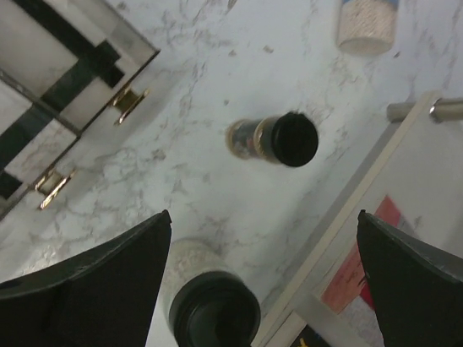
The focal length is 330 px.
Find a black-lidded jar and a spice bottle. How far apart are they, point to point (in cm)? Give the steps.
Black-lidded jar: at (286, 139), depth ≈ 24.2 cm
Spice bottle: at (211, 309), depth ≈ 21.7 cm
Difference across the image ≈ 12.5 cm
Depth difference = 24.2 - 21.7 = 2.5 cm
Total distance = √(difference across the image² + depth difference²) = √(12.5² + 2.5²) = 12.7 cm
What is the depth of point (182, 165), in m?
0.313
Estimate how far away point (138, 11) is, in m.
0.281
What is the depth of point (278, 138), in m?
0.240
